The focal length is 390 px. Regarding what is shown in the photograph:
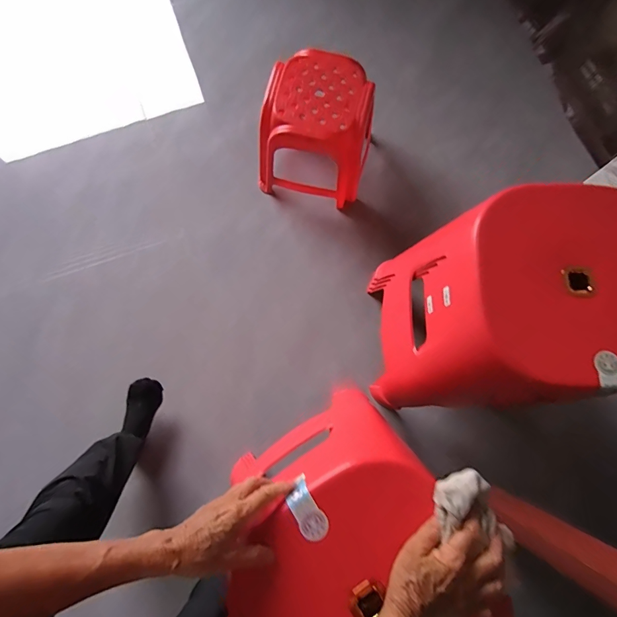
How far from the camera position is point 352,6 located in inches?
50.73

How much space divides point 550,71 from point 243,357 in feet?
4.422

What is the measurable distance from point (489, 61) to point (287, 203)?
2.864 ft

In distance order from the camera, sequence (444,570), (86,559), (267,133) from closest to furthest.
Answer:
(86,559)
(444,570)
(267,133)

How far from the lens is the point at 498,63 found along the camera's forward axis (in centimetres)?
130.5

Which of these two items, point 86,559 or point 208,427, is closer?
point 86,559

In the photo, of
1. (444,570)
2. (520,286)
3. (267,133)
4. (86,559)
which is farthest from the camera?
(267,133)

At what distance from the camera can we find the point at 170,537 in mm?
378

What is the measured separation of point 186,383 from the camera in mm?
1054

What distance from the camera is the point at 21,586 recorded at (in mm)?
301

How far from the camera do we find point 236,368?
3.546 feet

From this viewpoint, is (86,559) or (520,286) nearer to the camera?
(86,559)

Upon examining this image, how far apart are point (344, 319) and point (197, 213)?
533mm

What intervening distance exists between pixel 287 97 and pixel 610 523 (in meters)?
1.431

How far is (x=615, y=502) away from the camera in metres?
1.096

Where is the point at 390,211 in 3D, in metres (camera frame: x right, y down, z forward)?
(0.238, -0.280, 1.119)

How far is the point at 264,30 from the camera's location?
125.0cm

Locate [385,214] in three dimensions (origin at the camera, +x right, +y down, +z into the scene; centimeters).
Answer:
(22.3, -27.3, 112.0)

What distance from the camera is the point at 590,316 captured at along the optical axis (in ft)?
1.642

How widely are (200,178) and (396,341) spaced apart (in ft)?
2.641

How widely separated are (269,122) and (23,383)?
39.06 inches

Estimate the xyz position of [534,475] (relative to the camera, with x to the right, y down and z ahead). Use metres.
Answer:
(0.722, 0.535, 1.236)

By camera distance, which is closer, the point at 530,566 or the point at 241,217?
the point at 241,217
